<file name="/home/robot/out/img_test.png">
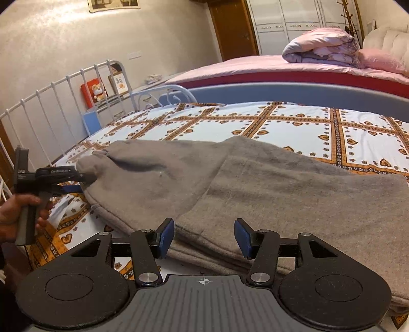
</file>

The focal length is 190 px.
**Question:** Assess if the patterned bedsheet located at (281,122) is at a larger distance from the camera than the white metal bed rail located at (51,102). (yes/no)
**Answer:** No.

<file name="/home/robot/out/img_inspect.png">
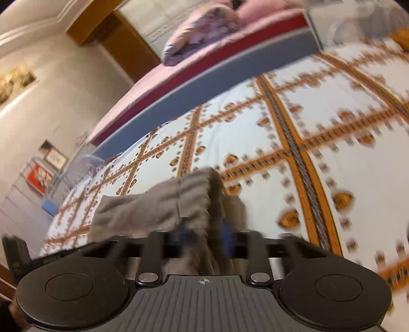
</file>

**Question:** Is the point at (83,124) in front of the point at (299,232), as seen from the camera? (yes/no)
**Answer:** No.

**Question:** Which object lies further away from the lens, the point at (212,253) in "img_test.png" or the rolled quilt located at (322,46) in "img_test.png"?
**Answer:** The rolled quilt located at (322,46) in "img_test.png".

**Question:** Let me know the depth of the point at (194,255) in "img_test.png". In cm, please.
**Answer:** 18.4 cm.

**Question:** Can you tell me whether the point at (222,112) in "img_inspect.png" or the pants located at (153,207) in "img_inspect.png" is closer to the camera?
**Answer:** The pants located at (153,207) in "img_inspect.png".

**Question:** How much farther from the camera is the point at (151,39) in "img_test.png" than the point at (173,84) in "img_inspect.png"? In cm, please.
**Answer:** 140.6 cm.

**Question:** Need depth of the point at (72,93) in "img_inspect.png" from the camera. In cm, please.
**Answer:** 253.4 cm.

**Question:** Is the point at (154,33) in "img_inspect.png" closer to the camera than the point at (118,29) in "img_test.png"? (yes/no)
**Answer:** No.

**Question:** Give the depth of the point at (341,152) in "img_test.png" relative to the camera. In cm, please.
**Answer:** 28.2 cm.

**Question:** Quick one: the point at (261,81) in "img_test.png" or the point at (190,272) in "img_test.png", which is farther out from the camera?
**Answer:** The point at (261,81) in "img_test.png".

